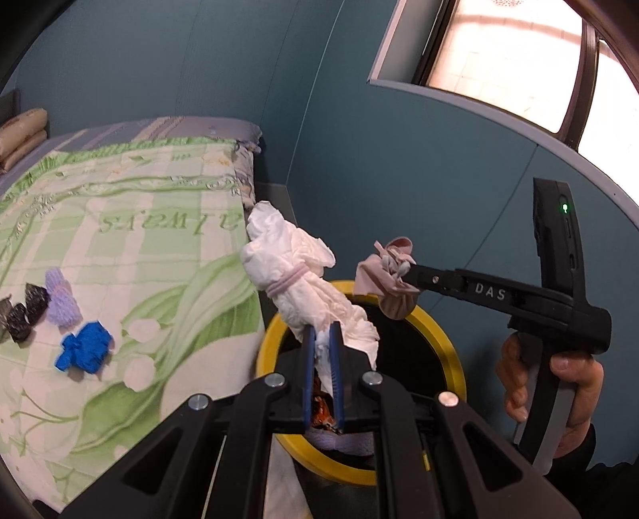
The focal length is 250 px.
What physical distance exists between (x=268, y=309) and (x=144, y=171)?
1.910 ft

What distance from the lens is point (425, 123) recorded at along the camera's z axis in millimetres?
460

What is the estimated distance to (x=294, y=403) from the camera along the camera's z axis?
71mm

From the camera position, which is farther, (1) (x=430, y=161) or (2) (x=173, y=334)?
(1) (x=430, y=161)

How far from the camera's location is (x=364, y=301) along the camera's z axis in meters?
0.36

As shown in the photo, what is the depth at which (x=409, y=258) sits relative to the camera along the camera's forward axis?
0.682 feet

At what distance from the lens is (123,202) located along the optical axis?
432 millimetres

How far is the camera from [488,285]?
0.400 ft

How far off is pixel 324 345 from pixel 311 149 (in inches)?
52.90

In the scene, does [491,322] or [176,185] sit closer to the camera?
[491,322]

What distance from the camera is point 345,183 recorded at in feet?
2.83

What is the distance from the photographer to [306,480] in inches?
9.09

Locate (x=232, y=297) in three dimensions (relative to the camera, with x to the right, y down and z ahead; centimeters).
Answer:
(-13.6, 4.1, 36.7)

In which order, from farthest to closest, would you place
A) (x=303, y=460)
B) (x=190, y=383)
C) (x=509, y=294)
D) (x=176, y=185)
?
(x=176, y=185) → (x=190, y=383) → (x=303, y=460) → (x=509, y=294)

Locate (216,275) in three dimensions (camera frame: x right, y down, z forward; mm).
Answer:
(-172, 6, 385)

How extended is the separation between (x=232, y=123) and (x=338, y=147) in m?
0.71

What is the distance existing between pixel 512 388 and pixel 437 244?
0.38 meters

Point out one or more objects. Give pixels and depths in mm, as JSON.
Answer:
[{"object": "yellow-rimmed bin", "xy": [439, 339], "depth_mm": 325}]
